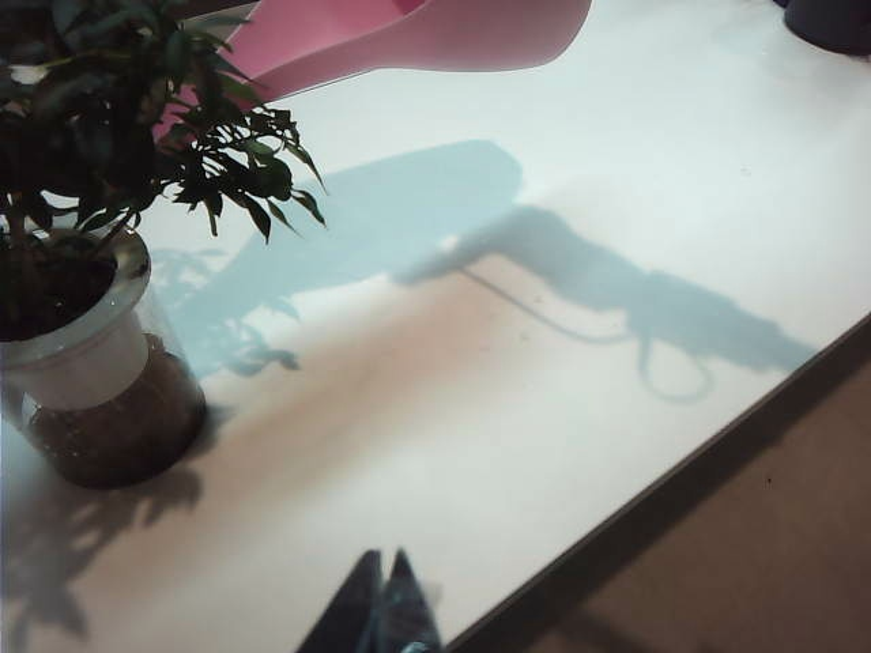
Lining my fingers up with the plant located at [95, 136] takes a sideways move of 0.113 meters to the left.
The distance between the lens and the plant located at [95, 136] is 0.214 meters.
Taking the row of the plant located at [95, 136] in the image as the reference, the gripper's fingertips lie below it.
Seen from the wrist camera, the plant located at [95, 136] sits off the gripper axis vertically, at 0.033 meters up.
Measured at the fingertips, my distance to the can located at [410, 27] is 0.342 meters.
